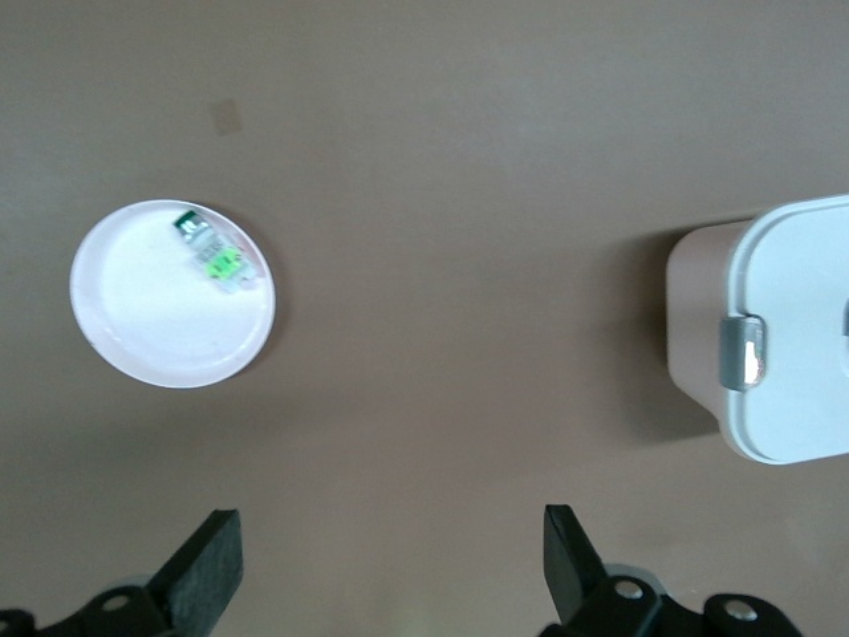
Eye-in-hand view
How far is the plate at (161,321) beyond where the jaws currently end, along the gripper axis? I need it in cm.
~35.3 cm
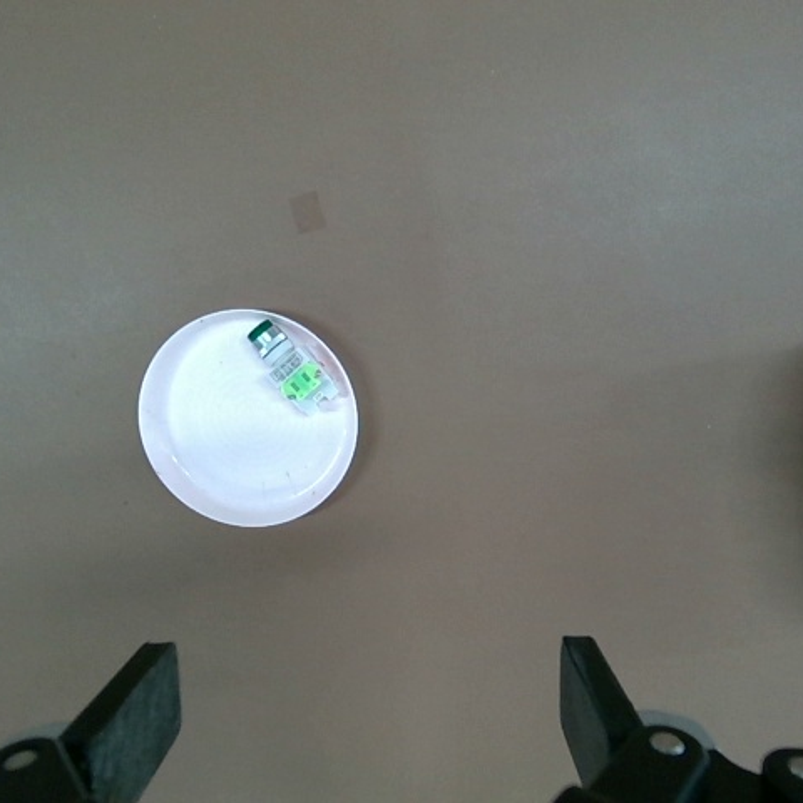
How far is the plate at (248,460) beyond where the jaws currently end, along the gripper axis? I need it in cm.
~39.6 cm
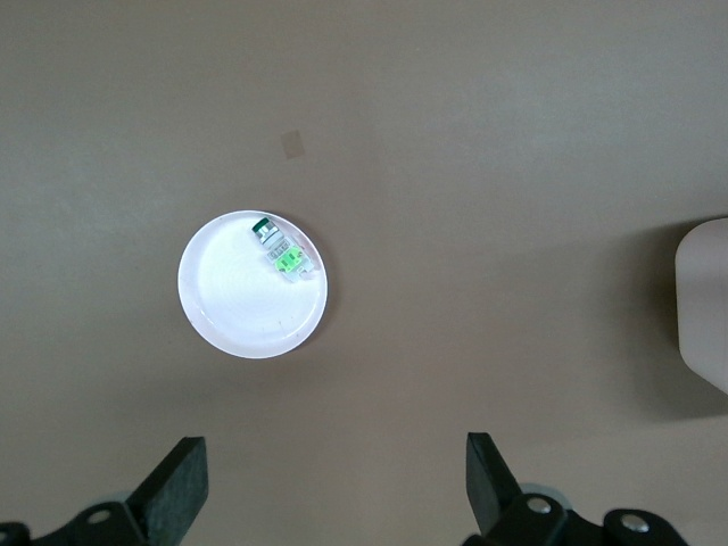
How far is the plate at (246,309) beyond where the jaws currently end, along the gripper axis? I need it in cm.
~39.6 cm
